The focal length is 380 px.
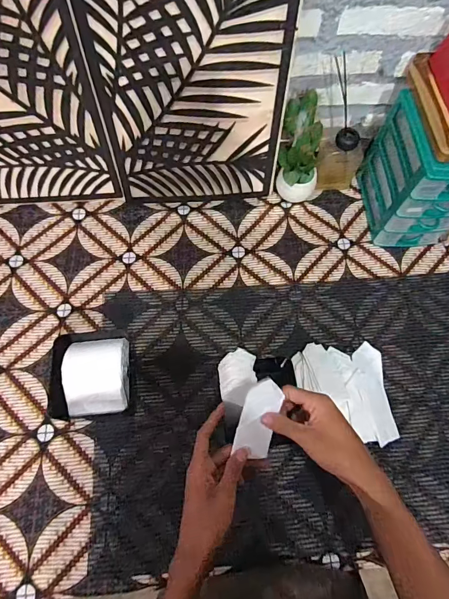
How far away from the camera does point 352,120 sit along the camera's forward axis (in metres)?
0.76

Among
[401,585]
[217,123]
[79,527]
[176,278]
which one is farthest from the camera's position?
[176,278]

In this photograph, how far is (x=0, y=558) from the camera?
0.53 m

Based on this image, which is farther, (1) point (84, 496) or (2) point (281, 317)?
(2) point (281, 317)

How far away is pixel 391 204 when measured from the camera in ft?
2.28

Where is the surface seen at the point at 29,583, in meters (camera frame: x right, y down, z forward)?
(-0.267, 0.389, 0.522)

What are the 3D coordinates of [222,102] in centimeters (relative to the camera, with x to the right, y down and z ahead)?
(-0.4, -32.5, 62.7)

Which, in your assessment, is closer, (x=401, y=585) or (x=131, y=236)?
(x=401, y=585)

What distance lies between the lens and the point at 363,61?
636 mm

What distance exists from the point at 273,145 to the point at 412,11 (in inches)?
10.84

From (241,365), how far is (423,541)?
286mm

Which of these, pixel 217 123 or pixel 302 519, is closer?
pixel 302 519

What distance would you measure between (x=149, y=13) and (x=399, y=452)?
0.74m

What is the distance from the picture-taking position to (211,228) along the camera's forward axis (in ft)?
2.52

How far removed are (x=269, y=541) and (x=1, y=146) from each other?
2.514ft

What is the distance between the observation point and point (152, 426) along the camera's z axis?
60.9 cm

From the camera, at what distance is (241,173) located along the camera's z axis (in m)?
0.75

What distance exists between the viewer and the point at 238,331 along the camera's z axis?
0.68 m

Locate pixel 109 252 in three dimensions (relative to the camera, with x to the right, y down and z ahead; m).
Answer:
(-0.223, -0.092, 0.740)

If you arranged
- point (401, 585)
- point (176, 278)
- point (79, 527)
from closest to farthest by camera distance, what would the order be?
point (401, 585)
point (79, 527)
point (176, 278)

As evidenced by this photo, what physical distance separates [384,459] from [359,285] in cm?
31.0

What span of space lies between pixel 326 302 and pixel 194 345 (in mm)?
257

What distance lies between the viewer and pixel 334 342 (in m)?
0.68
